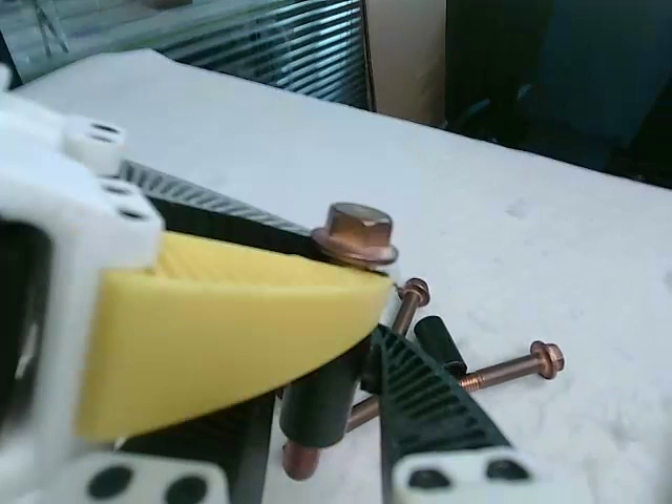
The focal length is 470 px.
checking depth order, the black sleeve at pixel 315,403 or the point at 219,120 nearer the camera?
The black sleeve at pixel 315,403 is closer.

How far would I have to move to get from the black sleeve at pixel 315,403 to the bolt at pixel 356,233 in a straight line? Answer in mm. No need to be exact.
Just about 45 millimeters.

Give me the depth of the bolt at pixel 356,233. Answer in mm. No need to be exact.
Its depth is about 113 millimeters.

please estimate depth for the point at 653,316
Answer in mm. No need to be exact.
290 millimeters, roughly.

